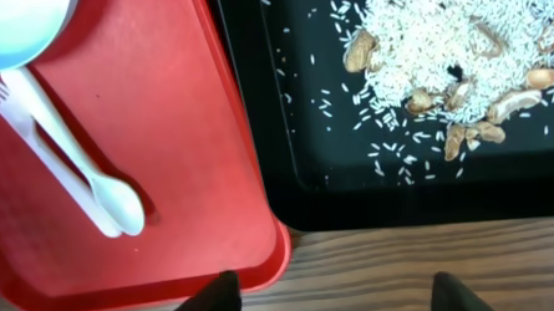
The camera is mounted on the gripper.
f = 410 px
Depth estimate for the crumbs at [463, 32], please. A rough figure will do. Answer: 238 millimeters.
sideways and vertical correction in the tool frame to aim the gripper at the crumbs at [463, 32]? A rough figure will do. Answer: Right 75 millimeters; up 31 millimeters.
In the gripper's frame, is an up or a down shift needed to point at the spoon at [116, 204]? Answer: Down.
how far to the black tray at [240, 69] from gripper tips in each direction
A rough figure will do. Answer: Left 56 millimeters; up 12 millimeters; forward 161 millimeters.
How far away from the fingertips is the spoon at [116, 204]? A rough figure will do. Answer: 282 millimeters.
